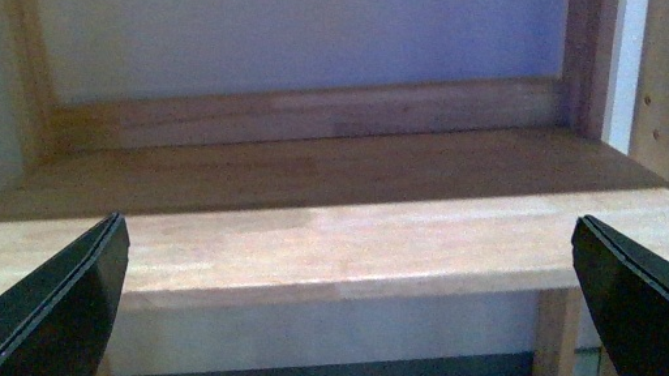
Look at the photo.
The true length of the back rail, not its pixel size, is 60.6 centimeters.
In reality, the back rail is 5.7 centimeters wide.
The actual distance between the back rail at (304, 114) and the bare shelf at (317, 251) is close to 24.8 centimeters.
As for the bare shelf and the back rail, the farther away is the back rail.
